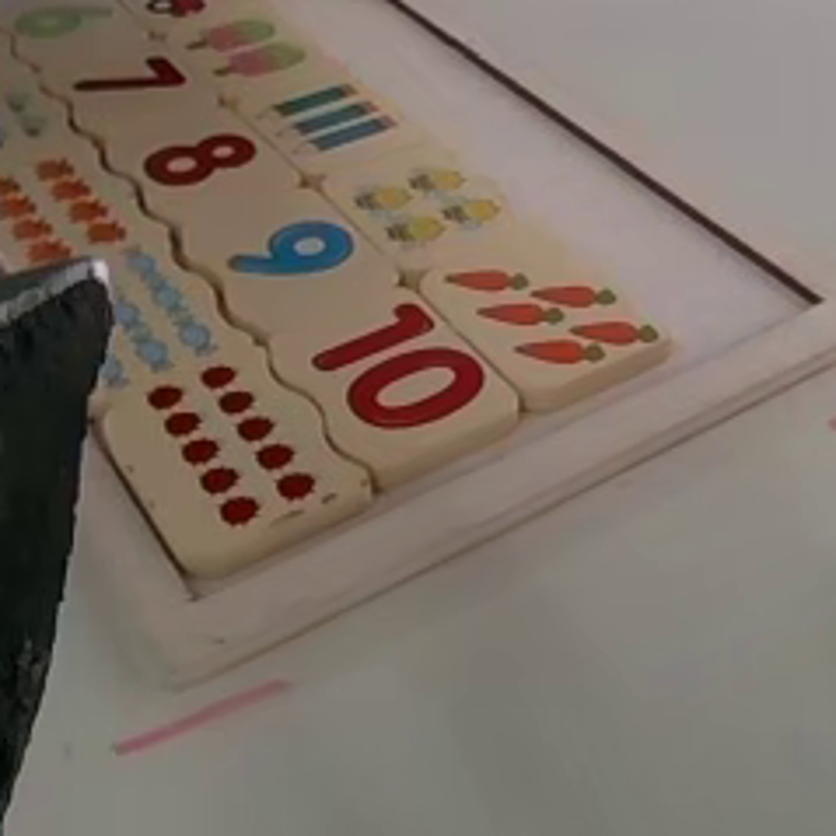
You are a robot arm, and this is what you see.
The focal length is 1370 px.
Query: Does the tile at pixel 222,452 measure less than 4.1 centimeters from side to side? Reply YES or NO.
Result: YES
